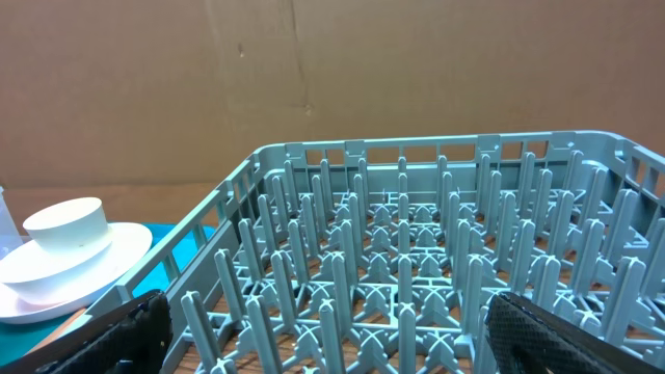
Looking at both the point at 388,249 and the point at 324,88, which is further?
the point at 324,88

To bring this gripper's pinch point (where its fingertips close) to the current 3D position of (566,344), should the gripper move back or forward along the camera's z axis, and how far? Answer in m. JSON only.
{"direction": "back", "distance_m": 0.029}

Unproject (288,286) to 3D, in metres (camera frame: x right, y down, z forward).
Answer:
(-0.035, 0.085, 0.285)

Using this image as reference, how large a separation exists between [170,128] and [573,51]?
0.687 m

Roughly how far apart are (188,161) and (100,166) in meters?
0.217

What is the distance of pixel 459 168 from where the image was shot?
471 mm

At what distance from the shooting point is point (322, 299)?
322mm

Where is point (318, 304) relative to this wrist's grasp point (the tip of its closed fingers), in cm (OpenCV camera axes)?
(-1.0, 7.8, 22.4)

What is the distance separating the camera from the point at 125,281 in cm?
25.5

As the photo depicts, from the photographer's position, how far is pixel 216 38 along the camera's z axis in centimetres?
56.5

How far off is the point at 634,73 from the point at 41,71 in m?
1.018

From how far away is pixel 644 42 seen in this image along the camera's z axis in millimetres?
465

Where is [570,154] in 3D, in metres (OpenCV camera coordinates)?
(0.310, -0.040, 0.429)

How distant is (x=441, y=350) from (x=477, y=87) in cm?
41.4

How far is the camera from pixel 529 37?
48.6cm

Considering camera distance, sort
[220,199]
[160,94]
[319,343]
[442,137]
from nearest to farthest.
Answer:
[319,343]
[220,199]
[442,137]
[160,94]

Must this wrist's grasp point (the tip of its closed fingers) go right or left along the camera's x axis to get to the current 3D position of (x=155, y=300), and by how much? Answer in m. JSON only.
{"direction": "left", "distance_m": 0.045}

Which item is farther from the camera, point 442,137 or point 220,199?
point 442,137

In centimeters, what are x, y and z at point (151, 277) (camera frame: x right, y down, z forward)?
(-22.0, 11.4, 41.4)

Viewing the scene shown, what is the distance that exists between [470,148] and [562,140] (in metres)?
0.128

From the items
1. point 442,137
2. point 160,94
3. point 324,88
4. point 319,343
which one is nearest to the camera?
point 319,343

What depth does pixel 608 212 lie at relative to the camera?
383 mm

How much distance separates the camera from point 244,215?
17.24 inches

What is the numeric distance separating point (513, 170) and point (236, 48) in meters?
0.472

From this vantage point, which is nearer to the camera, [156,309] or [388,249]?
[156,309]

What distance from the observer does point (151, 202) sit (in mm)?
636

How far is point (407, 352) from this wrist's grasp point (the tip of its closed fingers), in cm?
17.6
